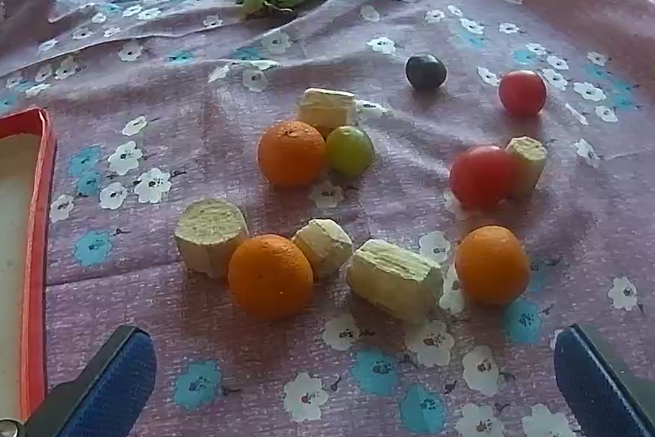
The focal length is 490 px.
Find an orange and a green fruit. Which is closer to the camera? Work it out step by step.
Orange: pixel (267, 274), depth ≈ 19.2 cm
Green fruit: pixel (351, 152), depth ≈ 26.0 cm
Depths: 19.2 < 26.0
Answer: orange
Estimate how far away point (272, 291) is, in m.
0.192
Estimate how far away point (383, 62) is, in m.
0.350
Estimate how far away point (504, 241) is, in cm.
20.3
